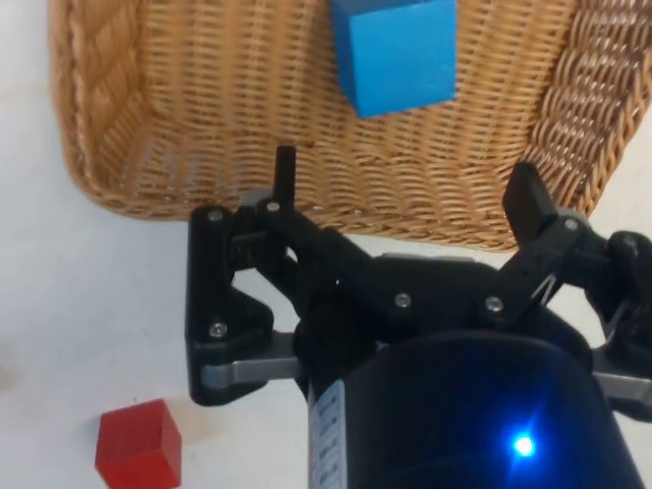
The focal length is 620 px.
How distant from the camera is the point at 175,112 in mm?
342

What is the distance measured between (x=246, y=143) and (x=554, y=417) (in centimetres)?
27.4

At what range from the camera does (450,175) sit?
0.386 m

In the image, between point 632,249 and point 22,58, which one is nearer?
point 632,249

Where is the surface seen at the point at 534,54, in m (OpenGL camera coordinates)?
(0.119, 0.116, -0.361)

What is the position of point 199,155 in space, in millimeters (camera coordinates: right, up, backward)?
(-71, 55, -344)

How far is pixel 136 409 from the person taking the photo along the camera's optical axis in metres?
0.480

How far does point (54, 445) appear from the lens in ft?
1.616

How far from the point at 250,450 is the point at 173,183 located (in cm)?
29.6

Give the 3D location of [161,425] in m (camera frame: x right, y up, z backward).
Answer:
(-0.124, -0.127, -0.465)

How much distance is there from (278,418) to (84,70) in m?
0.335

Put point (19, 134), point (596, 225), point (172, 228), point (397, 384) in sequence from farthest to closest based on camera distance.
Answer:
point (596, 225), point (172, 228), point (19, 134), point (397, 384)

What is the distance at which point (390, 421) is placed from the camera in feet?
0.360

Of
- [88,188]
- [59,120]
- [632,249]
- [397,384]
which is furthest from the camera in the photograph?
[88,188]

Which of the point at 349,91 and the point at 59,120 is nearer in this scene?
the point at 59,120

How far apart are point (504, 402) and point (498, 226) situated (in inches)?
10.86

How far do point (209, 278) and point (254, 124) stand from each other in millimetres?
210

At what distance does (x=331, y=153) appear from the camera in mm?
365

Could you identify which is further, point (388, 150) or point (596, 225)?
point (596, 225)

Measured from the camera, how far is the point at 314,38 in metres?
0.333

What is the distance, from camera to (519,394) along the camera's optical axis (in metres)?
0.111

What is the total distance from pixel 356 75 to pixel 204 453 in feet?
1.204

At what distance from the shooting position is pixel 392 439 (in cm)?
10.7
